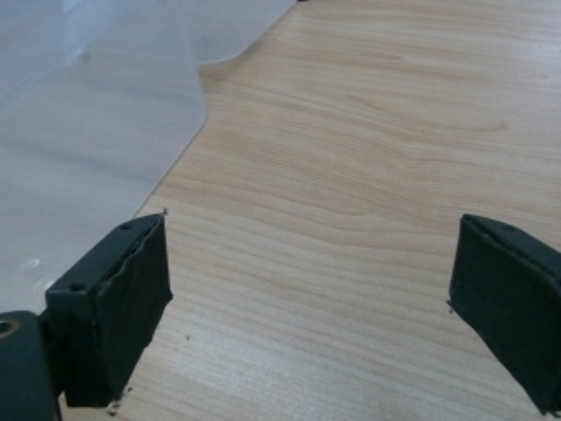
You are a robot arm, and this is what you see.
Can you tell if the spot at pixel [332, 339] is more than 100 millimeters away from the camera? -> Yes
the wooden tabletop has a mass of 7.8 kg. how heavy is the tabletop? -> 7.8 kg
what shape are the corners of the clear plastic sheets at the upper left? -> the corners of the clear sheets are rounded.
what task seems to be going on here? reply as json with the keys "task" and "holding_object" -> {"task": "unclear, the gripper is open with nothing between its fingers", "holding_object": false}
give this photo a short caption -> open gripper above a wooden table
What's the depth to the point at [37, 149] in millimetres? Roughly is fine. Just the number. -> 240
